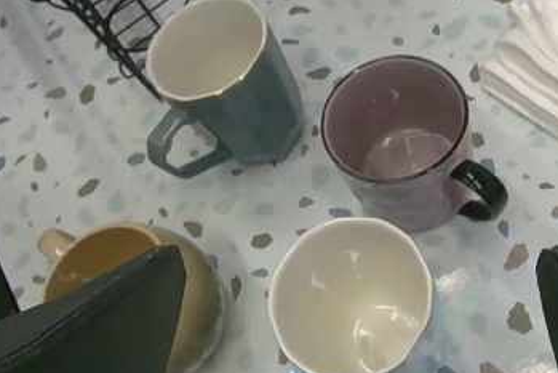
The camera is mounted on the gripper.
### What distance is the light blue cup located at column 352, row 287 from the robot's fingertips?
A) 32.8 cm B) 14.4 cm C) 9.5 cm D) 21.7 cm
D) 21.7 cm

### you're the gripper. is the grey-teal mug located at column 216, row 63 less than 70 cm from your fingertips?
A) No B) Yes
B) Yes

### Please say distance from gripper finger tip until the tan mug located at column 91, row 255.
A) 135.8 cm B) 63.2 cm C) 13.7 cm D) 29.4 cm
D) 29.4 cm

